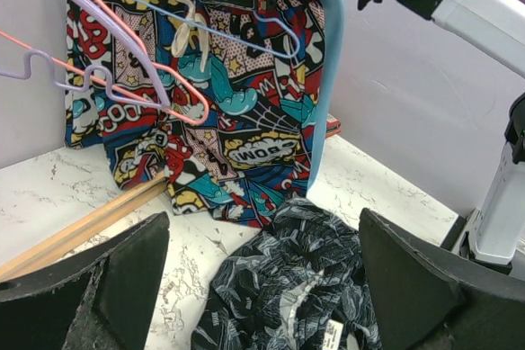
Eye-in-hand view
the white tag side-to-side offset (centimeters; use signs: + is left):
-10.4
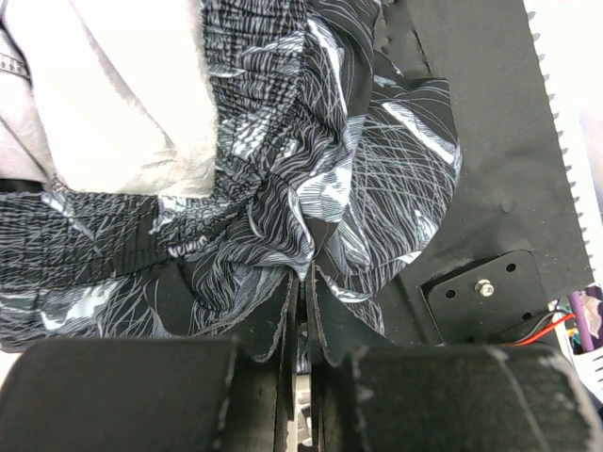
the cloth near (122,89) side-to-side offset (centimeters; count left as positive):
7.6
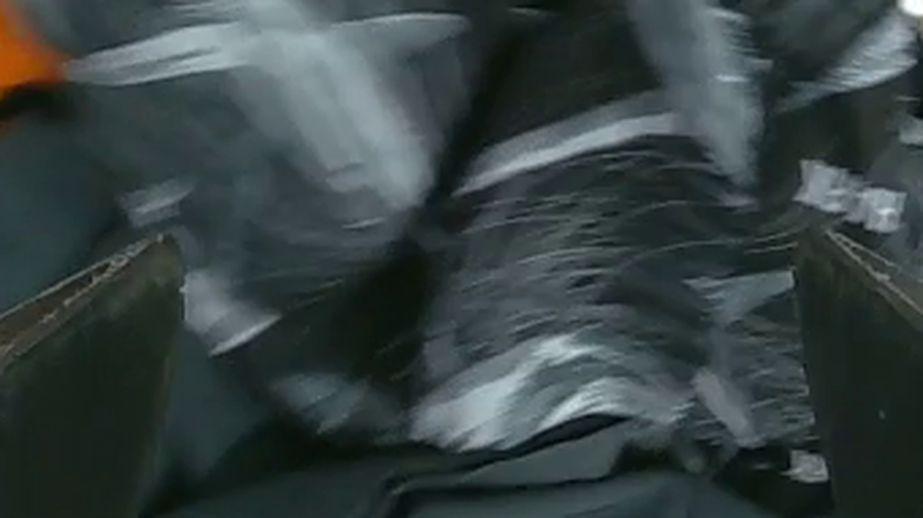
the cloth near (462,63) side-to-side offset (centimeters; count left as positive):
0.5
